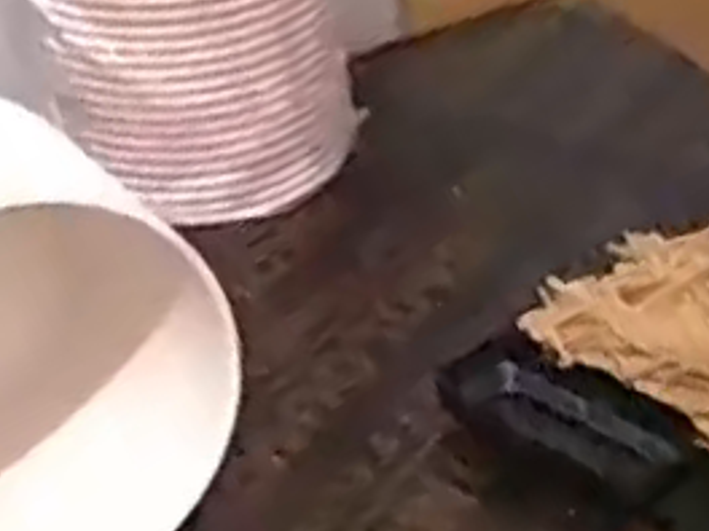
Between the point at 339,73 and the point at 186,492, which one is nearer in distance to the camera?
the point at 186,492

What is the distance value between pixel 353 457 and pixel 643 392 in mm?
126

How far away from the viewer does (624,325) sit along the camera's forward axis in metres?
0.66

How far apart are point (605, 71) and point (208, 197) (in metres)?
0.26

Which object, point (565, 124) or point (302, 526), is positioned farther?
point (565, 124)

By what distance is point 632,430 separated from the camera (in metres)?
0.64

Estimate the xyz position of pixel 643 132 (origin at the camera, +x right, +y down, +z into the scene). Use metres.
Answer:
(0.161, -0.074, 0.860)

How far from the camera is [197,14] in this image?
2.464 feet

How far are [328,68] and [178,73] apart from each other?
9.5 cm

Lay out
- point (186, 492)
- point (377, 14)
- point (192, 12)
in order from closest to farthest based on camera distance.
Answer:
point (186, 492) < point (192, 12) < point (377, 14)

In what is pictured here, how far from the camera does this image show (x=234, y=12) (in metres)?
0.75

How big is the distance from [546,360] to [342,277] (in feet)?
0.49

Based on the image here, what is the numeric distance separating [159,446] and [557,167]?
35.5 centimetres

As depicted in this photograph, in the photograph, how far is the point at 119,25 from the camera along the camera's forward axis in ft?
2.49

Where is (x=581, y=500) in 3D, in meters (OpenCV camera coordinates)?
(0.090, 0.093, 0.606)

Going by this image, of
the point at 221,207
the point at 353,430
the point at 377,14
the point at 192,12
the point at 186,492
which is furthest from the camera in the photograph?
the point at 377,14

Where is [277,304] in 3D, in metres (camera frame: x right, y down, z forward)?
(-0.038, 0.019, 0.761)

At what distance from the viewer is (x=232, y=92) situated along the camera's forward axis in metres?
0.77

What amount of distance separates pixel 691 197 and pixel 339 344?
9.10 inches

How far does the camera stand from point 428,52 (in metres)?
1.00

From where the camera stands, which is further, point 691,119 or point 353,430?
point 691,119

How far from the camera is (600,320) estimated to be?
0.67m

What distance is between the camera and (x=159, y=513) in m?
0.58
